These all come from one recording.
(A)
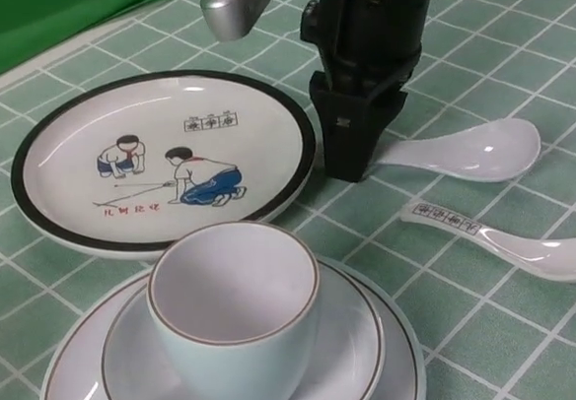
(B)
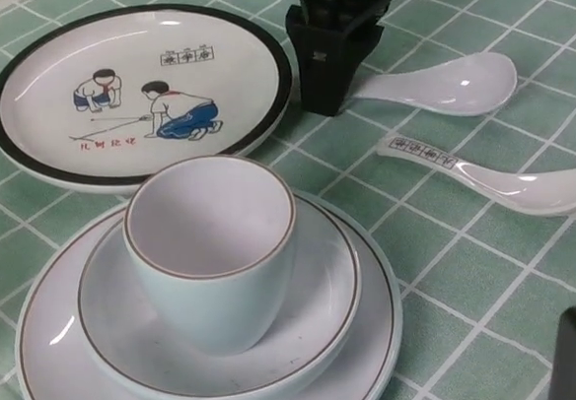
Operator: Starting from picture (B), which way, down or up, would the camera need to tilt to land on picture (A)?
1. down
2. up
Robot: 2
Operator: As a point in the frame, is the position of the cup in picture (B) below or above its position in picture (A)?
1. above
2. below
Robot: 1
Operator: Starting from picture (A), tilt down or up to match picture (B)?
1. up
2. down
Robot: 2
